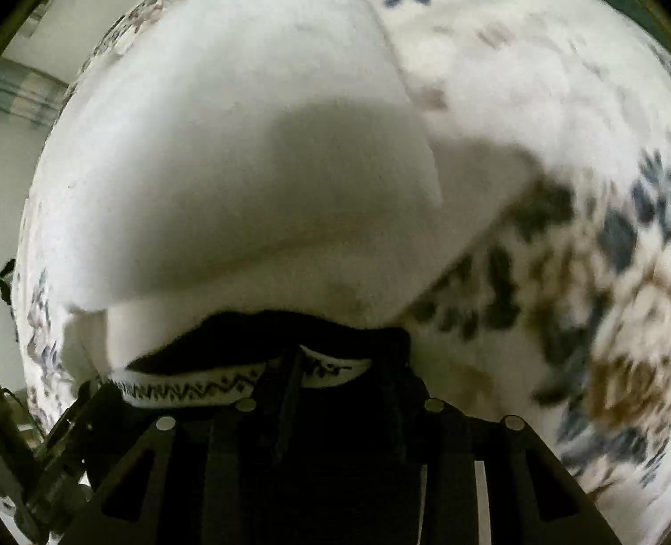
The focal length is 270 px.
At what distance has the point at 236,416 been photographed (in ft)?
0.216

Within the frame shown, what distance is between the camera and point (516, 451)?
0.050 m

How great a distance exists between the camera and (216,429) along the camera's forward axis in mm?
59

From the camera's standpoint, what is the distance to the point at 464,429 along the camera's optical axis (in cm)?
5.9

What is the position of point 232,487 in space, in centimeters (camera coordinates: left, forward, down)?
(2.2, 4.1, 4.6)

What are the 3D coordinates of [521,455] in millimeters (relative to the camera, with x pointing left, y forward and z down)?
(-50, 48, 49)

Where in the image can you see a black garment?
[323,336]

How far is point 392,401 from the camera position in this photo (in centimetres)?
7.4

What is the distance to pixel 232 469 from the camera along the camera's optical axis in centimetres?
4.7

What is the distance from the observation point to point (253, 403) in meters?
0.075

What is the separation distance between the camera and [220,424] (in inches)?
2.42
